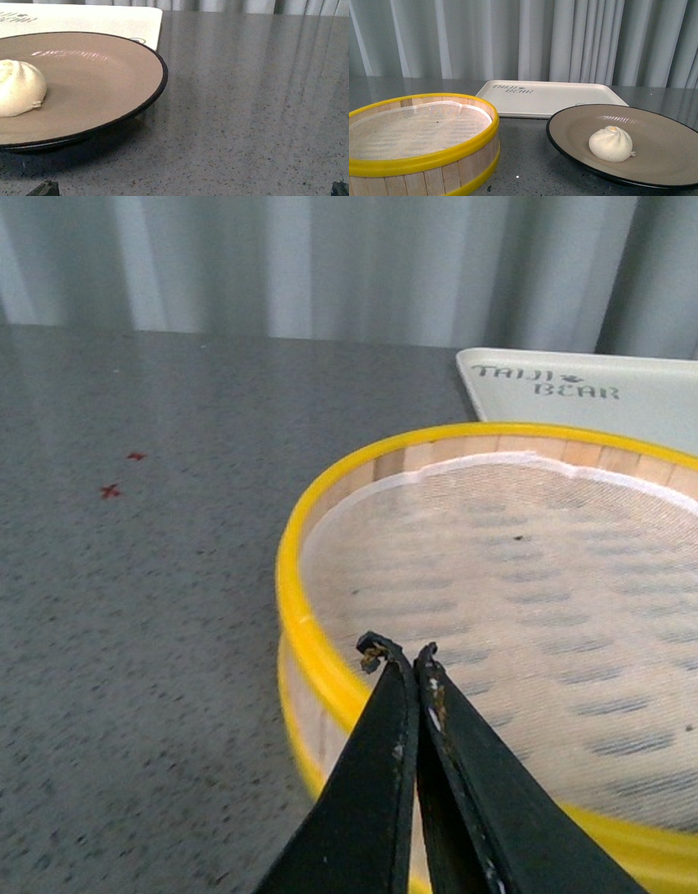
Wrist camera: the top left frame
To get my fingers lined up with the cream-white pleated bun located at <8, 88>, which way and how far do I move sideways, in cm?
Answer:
Around 12.7 centimetres to the left.
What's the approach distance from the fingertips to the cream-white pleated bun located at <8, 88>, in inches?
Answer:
Roughly 6.4 inches ahead of the tips.
